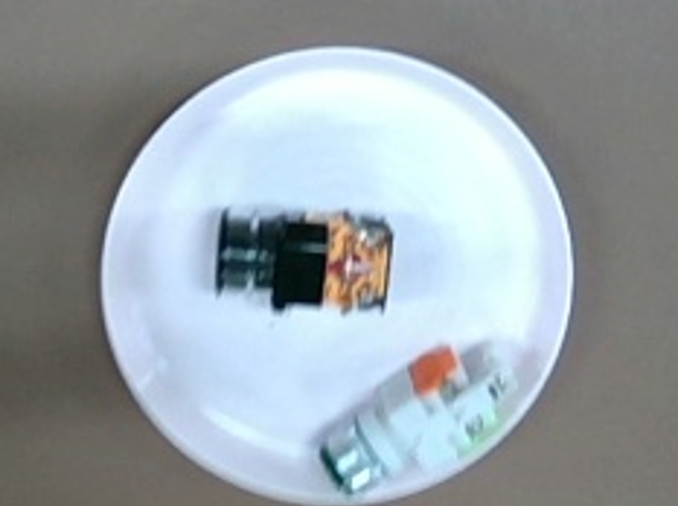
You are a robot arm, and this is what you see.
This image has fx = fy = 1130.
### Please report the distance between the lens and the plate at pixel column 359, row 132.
approx. 0.441 metres

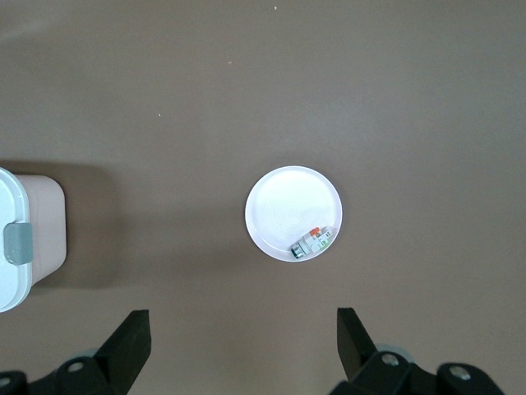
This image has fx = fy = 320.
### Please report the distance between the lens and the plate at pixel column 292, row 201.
approx. 0.618 metres

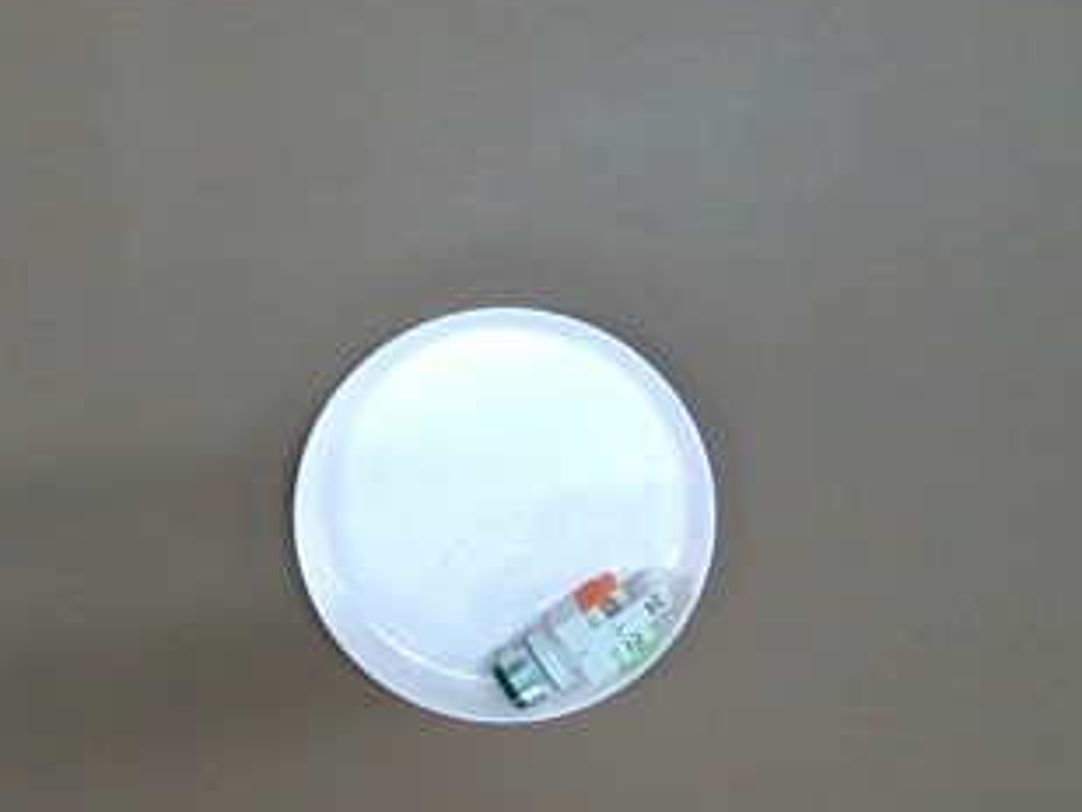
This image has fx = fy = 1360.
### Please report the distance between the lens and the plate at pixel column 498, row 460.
approx. 0.607 metres

